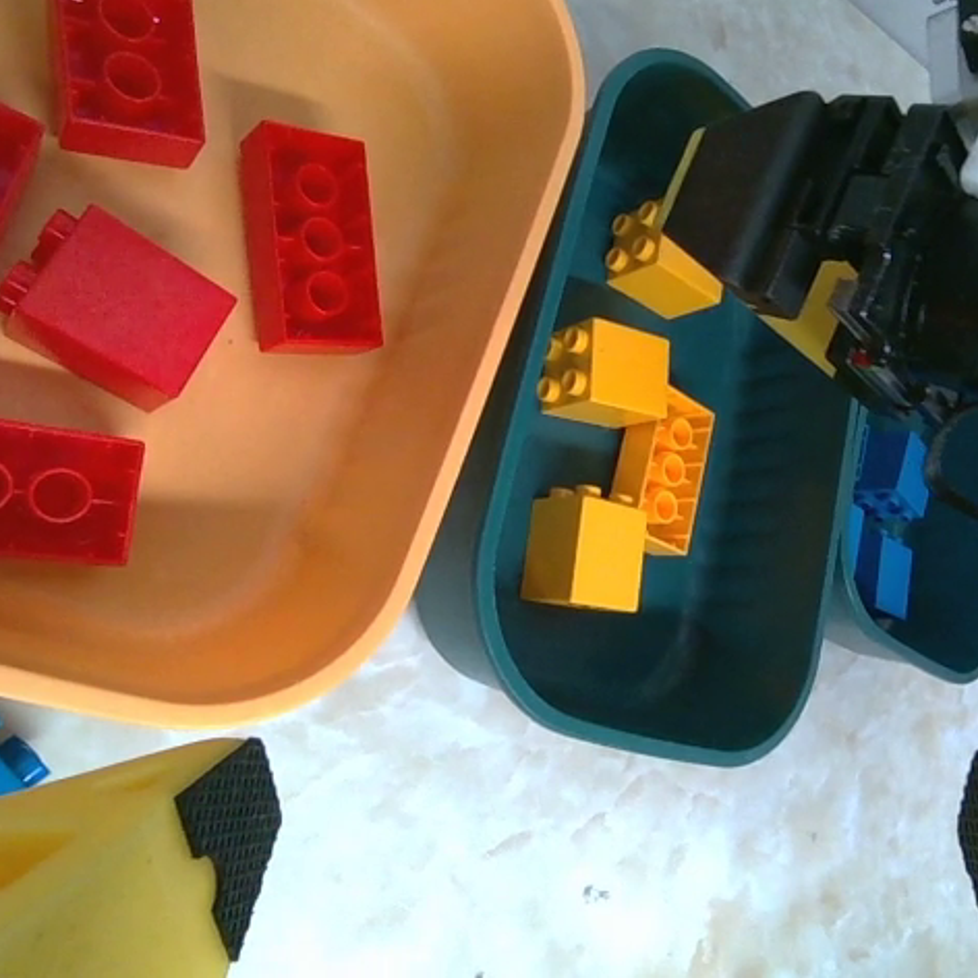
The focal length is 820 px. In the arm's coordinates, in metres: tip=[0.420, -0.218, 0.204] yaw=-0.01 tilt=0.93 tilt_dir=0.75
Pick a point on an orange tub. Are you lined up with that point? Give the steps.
Orange tub: pixel (461, 398)
Spot straight below the gripper: (241, 692)
Gap right in the picture ≈ 0.055 m
Gap up in the picture ≈ 0.077 m
Picture right, in the arm's axes = (cos(yaw), sin(yaw)) = (cos(-0.01), sin(-0.01)) = (1.000, -0.010)
Picture up, in the arm's axes = (-sin(yaw), cos(yaw)) = (0.010, 1.000)
Move = gap right × picture right + gap up × picture up = 0.055 × (1.000, -0.010) + 0.077 × (0.010, 1.000) = (0.056, 0.076) m
Target = tip + move = (0.420, -0.218) + (0.056, 0.076) = (0.476, -0.142) m
Length of the move = √(0.056² + 0.076²) = 0.094 m
Lined up (within 0.02 m)? 0.094 ≥ 0.02, so no
